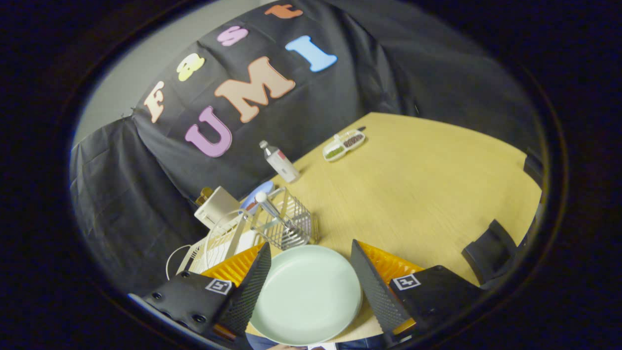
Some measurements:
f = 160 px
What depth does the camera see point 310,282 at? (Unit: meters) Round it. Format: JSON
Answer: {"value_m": 0.19}
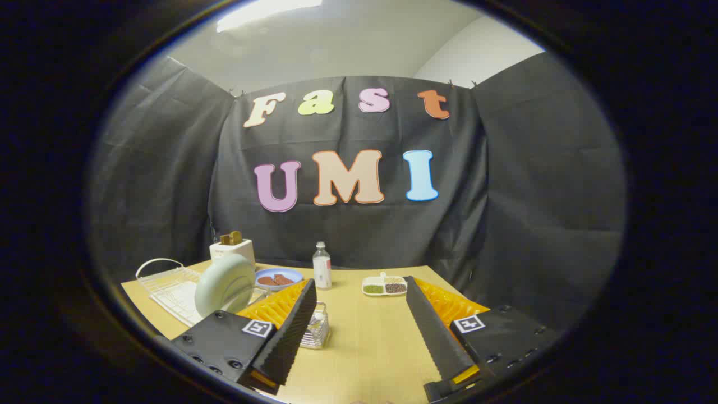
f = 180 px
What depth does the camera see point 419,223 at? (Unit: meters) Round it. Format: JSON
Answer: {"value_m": 0.92}
